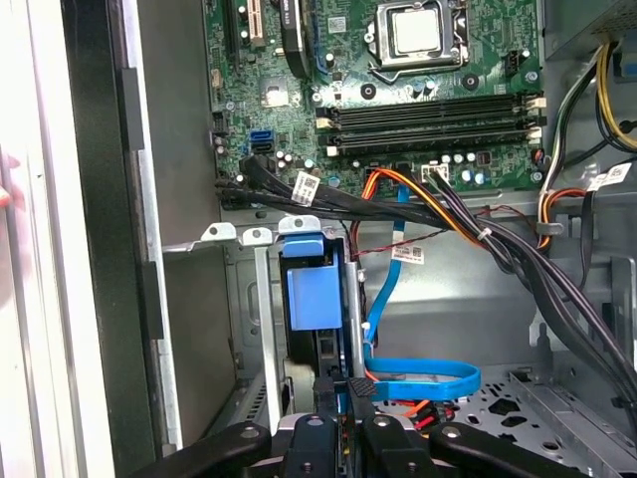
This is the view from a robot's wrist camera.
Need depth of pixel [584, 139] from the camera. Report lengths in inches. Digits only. 11.5
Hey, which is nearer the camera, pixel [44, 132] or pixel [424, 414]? pixel [424, 414]
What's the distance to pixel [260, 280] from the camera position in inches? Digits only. 6.7
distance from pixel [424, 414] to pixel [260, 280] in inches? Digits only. 3.7
